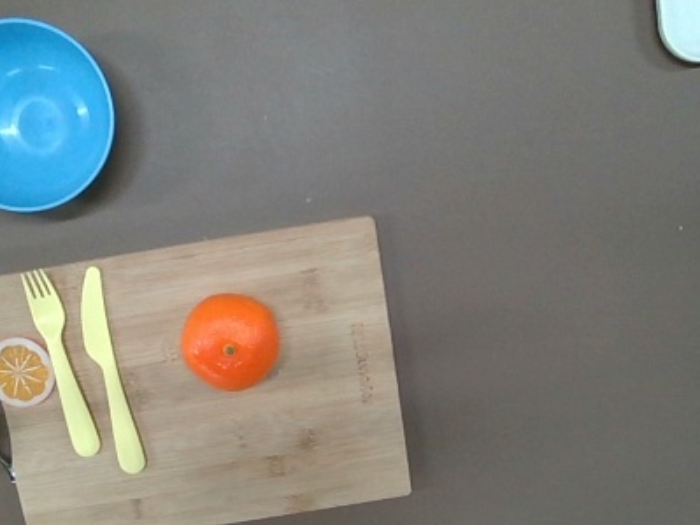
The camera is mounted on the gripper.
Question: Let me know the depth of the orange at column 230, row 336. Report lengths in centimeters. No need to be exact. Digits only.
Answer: 50

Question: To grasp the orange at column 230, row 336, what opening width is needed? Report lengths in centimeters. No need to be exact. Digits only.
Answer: 7

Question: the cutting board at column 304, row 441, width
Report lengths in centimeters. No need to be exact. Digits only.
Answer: 32

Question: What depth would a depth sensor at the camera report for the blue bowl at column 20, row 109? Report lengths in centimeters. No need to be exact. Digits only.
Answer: 52

